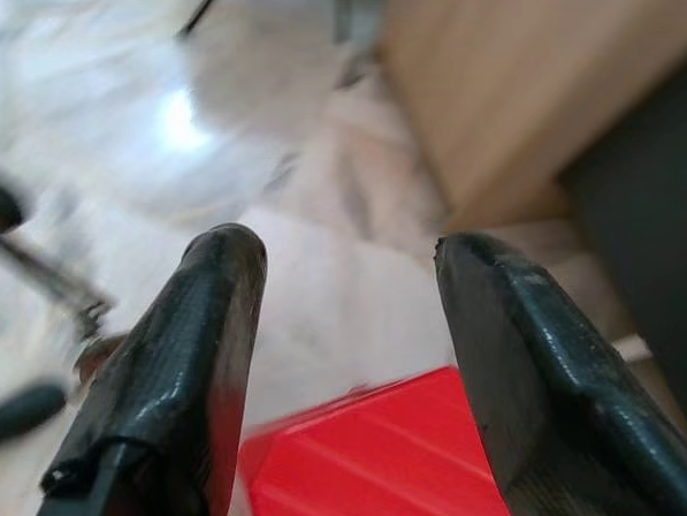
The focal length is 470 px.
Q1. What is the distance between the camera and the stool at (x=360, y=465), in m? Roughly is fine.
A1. 0.43 meters

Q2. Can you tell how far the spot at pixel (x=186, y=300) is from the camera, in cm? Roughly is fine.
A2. 7 centimeters

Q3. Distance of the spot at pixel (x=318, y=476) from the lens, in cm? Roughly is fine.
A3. 42 centimeters

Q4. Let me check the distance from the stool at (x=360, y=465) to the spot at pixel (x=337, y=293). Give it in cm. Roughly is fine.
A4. 54 centimeters

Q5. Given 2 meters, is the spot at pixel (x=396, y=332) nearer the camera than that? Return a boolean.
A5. true

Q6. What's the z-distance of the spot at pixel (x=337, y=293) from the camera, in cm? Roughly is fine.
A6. 96 centimeters

